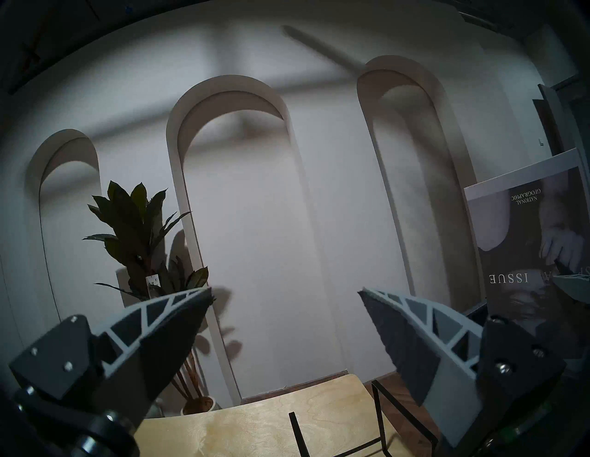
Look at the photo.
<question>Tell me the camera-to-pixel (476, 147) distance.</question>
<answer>Depth: 1.53 m.</answer>
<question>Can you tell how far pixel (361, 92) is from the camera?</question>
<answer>Its depth is about 1.67 m.</answer>
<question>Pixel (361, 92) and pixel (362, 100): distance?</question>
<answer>Around 0.08 m, point to point.</answer>
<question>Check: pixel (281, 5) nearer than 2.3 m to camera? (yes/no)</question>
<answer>Yes</answer>
